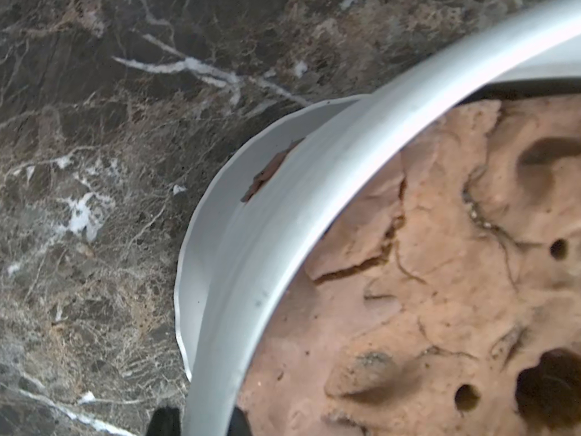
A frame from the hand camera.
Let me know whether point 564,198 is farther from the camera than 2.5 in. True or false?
True.

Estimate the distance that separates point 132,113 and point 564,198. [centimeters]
20.3 cm.

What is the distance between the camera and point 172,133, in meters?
0.225 m.

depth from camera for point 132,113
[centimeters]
21.9 cm.

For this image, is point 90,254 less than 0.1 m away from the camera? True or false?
False.

